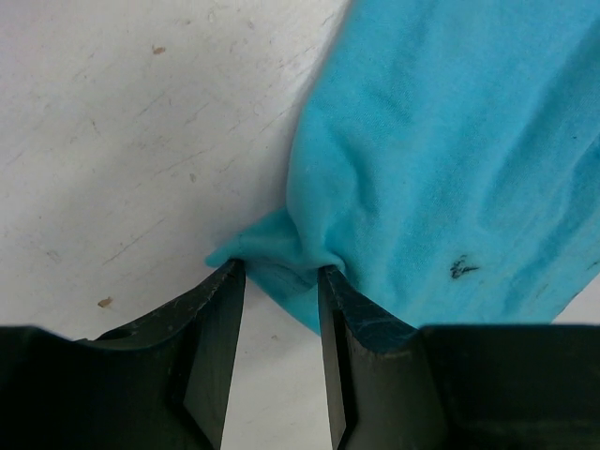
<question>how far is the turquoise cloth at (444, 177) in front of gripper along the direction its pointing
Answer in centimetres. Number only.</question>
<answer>2.7</answer>
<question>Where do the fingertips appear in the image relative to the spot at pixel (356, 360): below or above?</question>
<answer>above</answer>
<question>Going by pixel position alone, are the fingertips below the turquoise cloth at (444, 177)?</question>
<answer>yes</answer>
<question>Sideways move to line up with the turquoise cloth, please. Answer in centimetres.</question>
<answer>6.6 to the right</answer>
